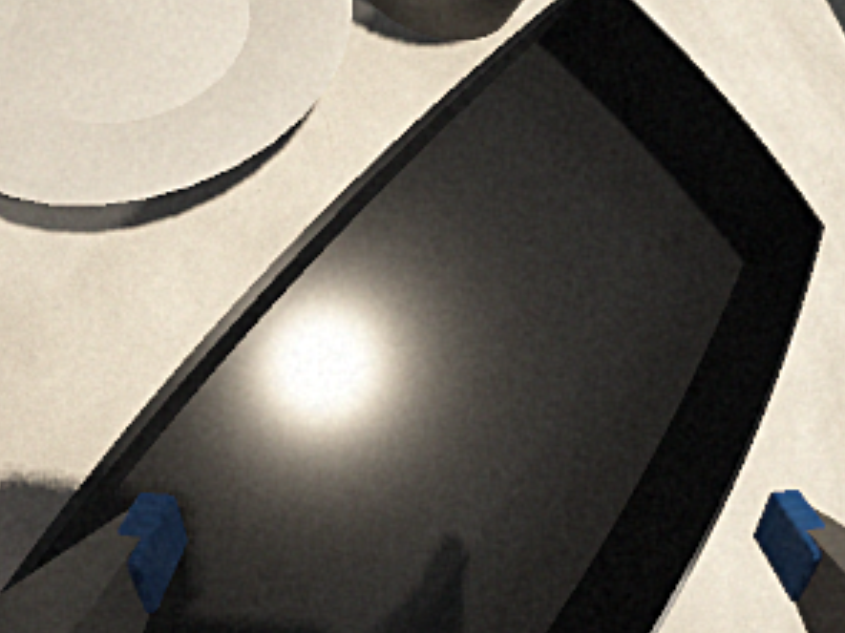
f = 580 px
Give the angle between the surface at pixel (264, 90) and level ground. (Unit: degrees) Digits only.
21
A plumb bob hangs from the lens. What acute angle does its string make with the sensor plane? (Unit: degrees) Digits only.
66
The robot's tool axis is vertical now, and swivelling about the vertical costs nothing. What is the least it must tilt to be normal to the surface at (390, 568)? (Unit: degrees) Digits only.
0
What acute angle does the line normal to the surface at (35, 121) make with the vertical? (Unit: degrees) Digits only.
25
